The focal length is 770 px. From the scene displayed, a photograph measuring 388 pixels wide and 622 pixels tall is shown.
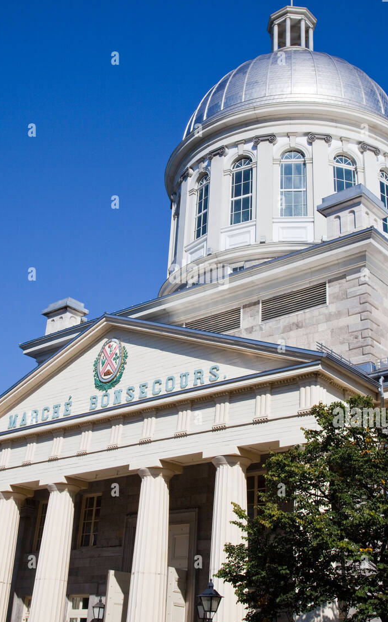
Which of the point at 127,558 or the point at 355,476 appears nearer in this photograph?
the point at 355,476

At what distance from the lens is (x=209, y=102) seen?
39.7 metres

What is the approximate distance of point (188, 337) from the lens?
2248 cm

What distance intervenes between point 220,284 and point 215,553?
11.7m

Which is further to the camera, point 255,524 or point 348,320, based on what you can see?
point 348,320

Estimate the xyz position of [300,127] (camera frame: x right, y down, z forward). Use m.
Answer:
(4.94, -8.59, 35.67)

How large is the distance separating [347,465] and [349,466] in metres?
0.03

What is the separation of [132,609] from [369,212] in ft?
52.1

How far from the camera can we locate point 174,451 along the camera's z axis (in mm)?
21545

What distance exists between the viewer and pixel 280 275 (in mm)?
26966

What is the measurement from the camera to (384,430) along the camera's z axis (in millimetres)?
15971

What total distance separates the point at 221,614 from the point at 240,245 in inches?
715

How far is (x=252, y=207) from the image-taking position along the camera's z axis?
34.7m

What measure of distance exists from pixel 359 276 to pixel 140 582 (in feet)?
38.0

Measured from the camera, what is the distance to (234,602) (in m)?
18.6

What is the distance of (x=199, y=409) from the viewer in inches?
853

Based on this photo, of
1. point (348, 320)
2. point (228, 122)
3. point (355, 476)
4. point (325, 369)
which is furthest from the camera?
point (228, 122)

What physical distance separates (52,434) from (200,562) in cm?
630

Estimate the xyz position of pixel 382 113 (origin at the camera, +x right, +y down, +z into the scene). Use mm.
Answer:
(9260, -9695, 37530)

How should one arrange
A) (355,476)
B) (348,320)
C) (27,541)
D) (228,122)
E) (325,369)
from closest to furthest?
1. (355,476)
2. (325,369)
3. (348,320)
4. (27,541)
5. (228,122)

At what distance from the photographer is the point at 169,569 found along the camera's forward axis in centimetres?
2272

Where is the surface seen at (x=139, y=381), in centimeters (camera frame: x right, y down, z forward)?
(-165, 215, 2359)

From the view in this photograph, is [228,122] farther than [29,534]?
Yes
